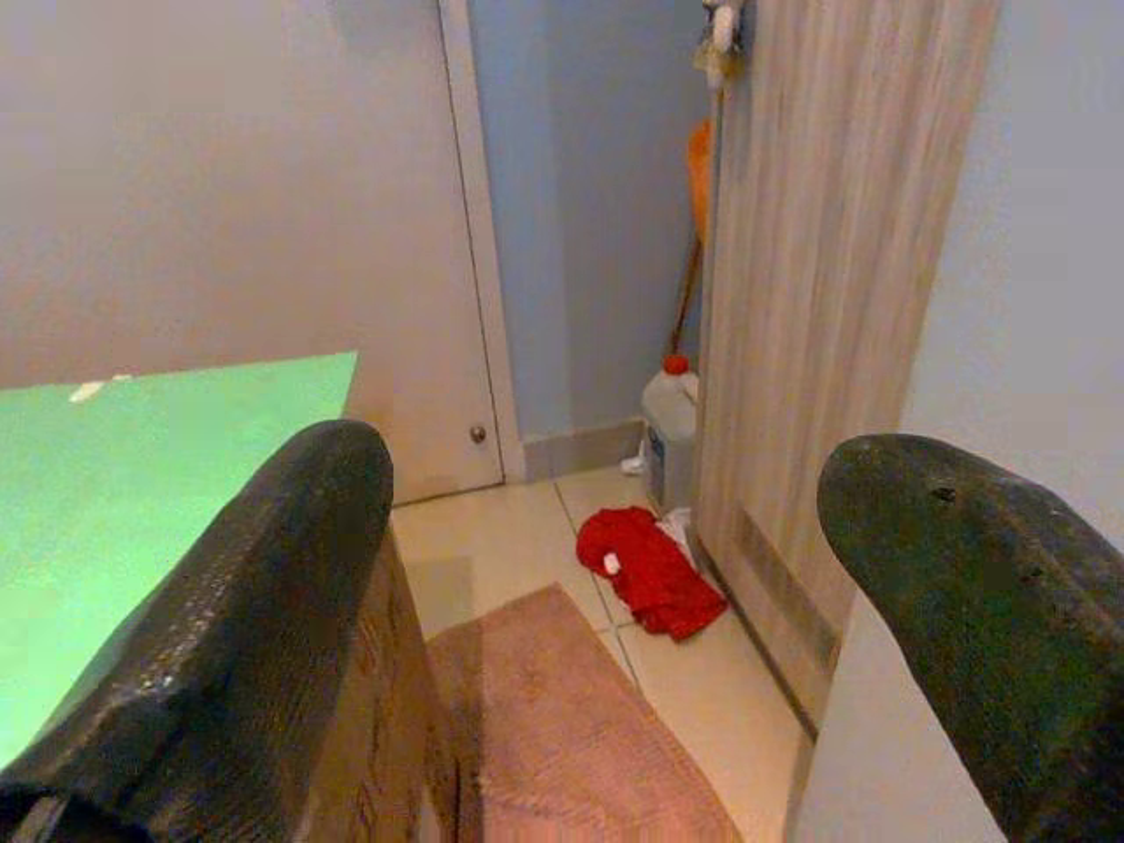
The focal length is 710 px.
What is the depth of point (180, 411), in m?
0.572
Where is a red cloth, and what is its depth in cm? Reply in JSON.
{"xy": [670, 598], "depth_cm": 99.3}
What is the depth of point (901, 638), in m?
0.088
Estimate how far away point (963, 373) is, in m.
0.279
